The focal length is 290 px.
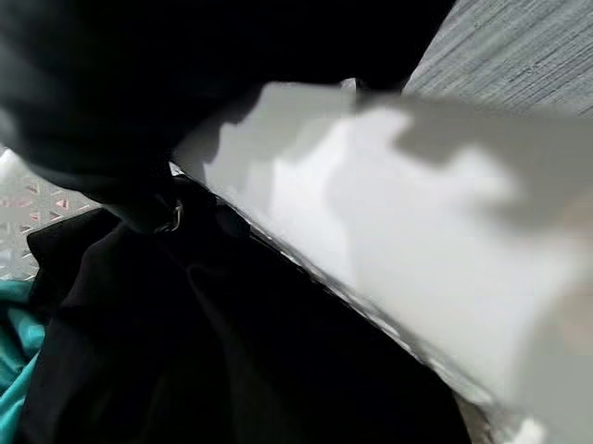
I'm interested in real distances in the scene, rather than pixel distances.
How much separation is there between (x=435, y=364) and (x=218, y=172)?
0.266ft

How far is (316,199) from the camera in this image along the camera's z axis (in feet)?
0.222

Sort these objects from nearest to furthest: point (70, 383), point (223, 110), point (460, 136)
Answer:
point (460, 136) → point (223, 110) → point (70, 383)

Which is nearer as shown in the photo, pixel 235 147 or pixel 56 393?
pixel 235 147

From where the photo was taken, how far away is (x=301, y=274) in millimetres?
124

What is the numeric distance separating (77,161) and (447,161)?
8.4 cm

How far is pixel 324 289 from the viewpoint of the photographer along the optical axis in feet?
0.395

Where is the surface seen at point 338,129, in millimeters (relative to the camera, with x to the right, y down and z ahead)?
(12, -22, 61)

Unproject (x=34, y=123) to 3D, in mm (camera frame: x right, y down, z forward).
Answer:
(-53, -24, 62)

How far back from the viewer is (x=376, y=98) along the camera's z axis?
0.178 feet

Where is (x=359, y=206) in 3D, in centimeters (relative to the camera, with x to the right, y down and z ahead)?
(1.6, -0.6, 6.2)

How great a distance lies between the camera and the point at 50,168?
7.4 cm

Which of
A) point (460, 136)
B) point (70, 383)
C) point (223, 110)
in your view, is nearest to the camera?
point (460, 136)

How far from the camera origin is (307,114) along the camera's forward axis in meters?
0.065

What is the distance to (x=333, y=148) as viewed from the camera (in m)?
0.063

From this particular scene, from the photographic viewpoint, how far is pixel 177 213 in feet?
0.363

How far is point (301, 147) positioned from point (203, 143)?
0.110ft

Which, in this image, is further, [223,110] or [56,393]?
[56,393]

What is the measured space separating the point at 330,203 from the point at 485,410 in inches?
2.48

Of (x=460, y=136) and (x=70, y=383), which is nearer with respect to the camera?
(x=460, y=136)

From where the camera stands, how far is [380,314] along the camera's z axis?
69mm

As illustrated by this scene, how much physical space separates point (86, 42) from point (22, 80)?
0.017m

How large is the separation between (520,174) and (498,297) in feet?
0.068
